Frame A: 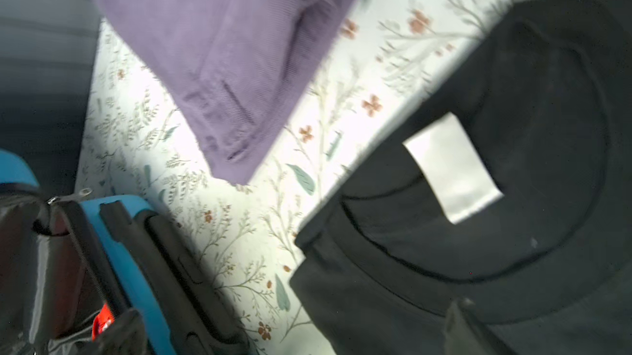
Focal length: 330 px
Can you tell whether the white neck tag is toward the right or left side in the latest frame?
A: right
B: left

A

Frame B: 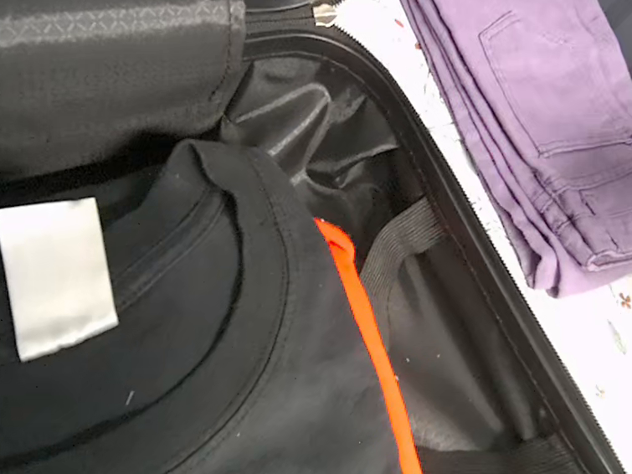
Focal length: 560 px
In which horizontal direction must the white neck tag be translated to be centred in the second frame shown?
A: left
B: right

B

